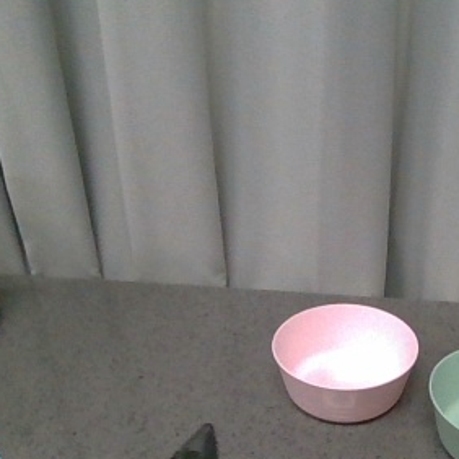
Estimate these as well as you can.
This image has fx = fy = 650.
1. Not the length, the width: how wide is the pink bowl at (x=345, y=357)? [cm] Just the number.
11
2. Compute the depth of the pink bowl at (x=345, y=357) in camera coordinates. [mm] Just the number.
585
